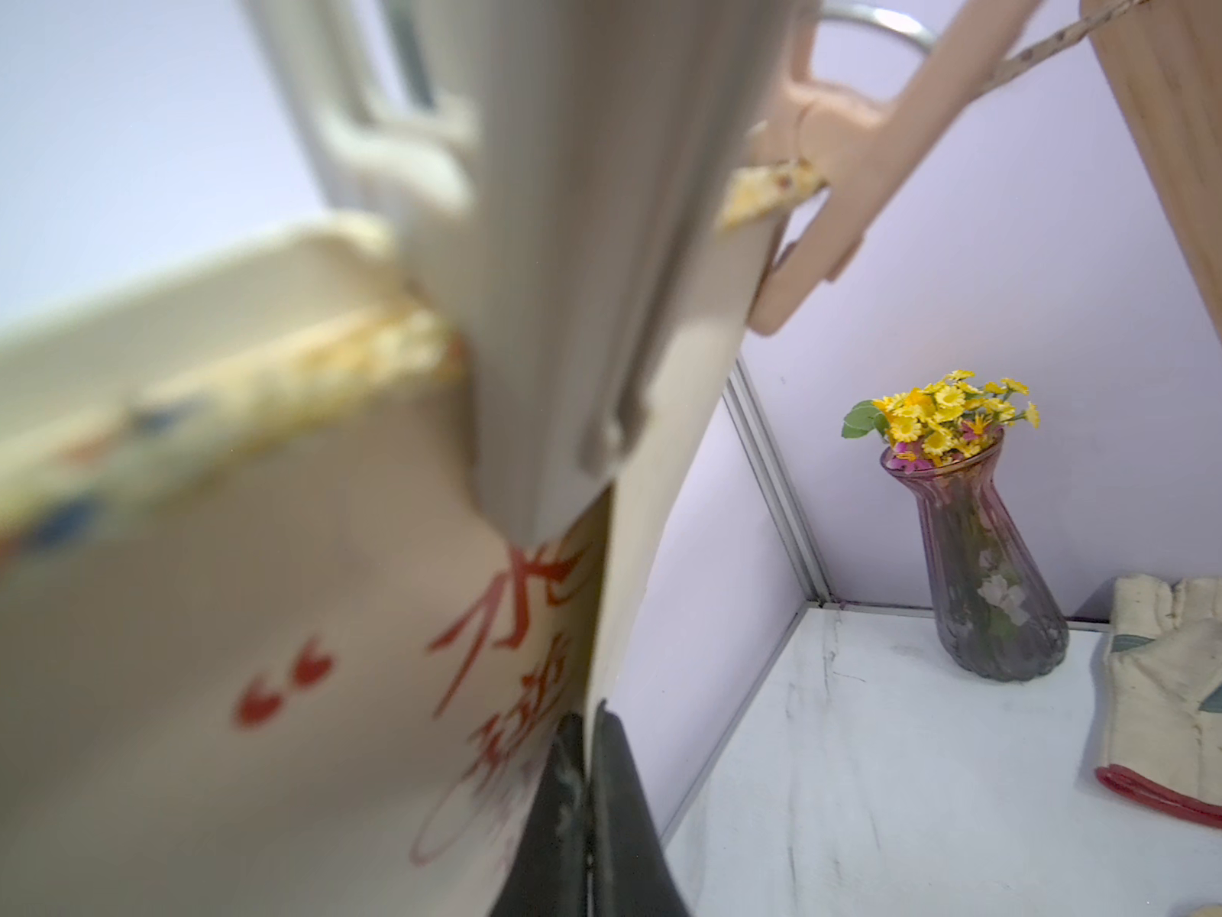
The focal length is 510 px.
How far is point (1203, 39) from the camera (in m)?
0.14
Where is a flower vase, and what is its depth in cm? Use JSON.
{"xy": [1001, 622], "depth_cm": 46.3}
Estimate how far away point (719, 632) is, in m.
0.62
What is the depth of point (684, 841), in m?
0.49
